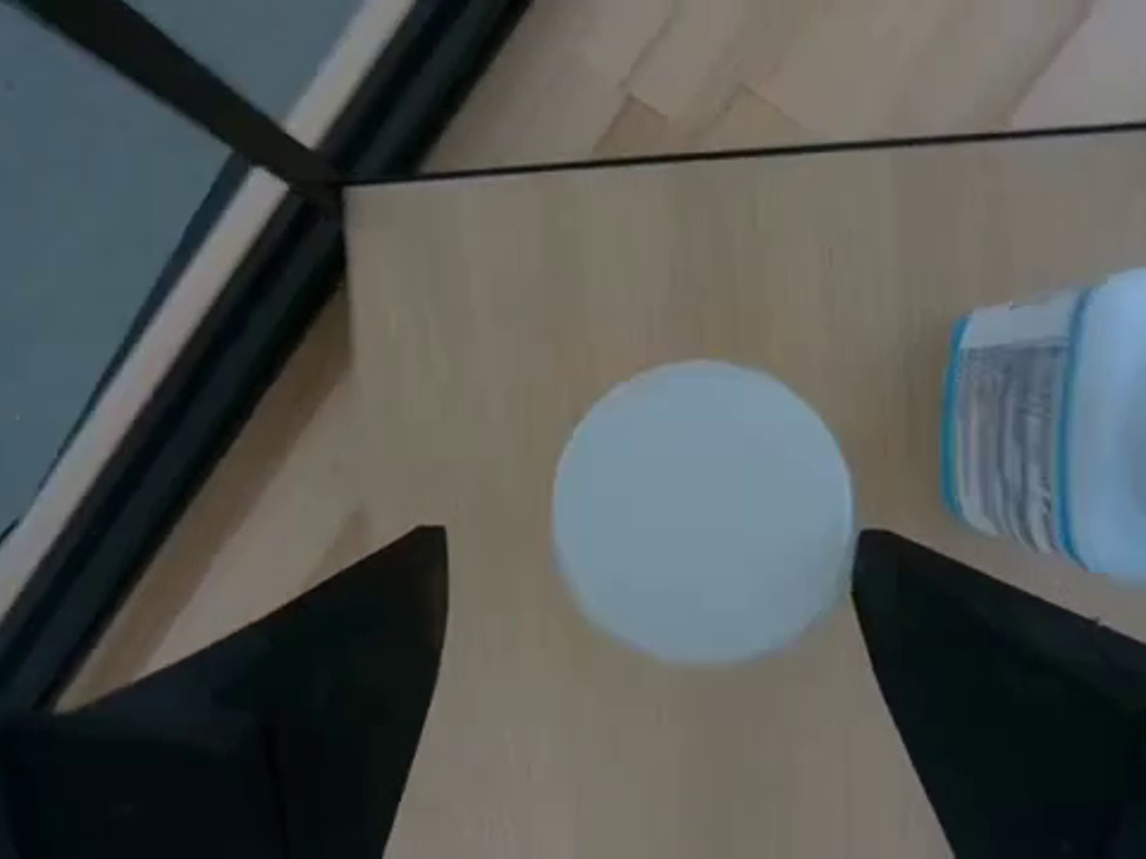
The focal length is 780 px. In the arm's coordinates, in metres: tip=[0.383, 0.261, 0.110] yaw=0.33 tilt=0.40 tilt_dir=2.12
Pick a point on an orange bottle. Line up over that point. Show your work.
Orange bottle: pixel (700, 507)
Going straight down, the gripper lands at: (668, 569)
Gap right in the picture ≈ 0.004 m
Gap up in the picture ≈ 0.009 m
Picture right, in the arm's axes = (cos(yaw), sin(yaw)) = (cos(0.33), sin(0.33)) = (0.946, 0.324)
Picture up, in the arm's axes = (-sin(yaw), cos(yaw)) = (-0.324, 0.946)
Move = gap right × picture right + gap up × picture up = 0.004 × (0.946, 0.324) + 0.009 × (-0.324, 0.946) = (0.001, 0.010) m
New position = tip + move = (0.383, 0.261) + (0.001, 0.010) = (0.384, 0.271) m
Length of the move = √(0.001² + 0.010²) = 0.010 m
Lined up to begin with (within 0.02 m)? 0.010 < 0.02, so yes
